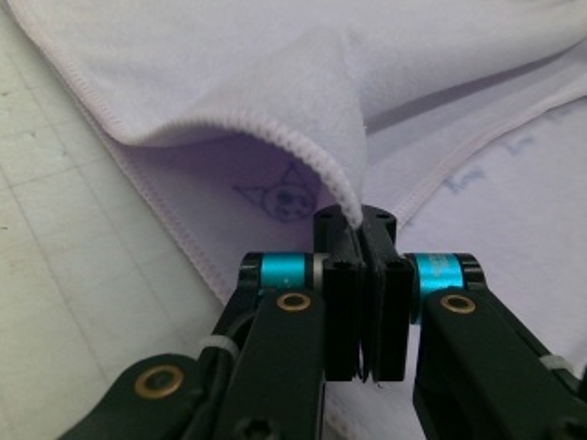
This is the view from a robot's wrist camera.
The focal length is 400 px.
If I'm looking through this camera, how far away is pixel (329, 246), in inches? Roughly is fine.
approx. 4 inches
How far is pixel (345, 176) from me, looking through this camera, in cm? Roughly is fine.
approx. 9 centimetres
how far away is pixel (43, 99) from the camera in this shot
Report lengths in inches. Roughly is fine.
approx. 6 inches
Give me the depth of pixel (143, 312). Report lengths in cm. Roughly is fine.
approx. 12 centimetres
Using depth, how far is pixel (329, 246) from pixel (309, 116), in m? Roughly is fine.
approx. 0.03 metres
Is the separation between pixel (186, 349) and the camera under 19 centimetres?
yep
